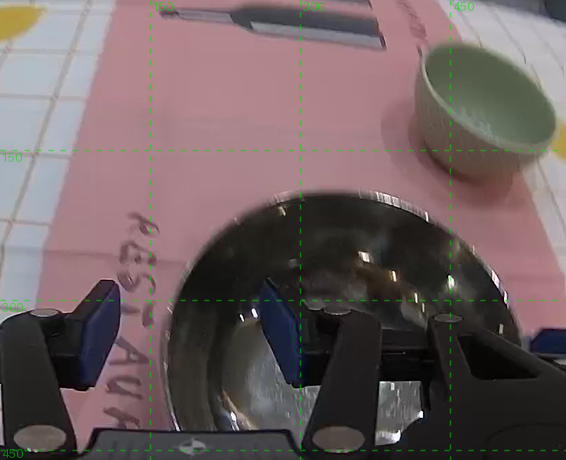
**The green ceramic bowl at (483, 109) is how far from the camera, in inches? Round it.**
12

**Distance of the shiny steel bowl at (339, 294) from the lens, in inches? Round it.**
8

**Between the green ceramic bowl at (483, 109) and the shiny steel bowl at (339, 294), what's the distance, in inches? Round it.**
7

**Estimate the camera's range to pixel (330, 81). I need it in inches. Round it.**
13

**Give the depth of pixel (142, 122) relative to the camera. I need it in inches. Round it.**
11

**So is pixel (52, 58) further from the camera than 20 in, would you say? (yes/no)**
No.

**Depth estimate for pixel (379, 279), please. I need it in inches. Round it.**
8

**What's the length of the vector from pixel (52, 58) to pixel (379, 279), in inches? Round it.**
10

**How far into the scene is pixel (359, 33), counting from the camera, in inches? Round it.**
15

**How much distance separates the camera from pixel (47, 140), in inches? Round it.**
10

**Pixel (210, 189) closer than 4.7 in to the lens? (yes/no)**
No.

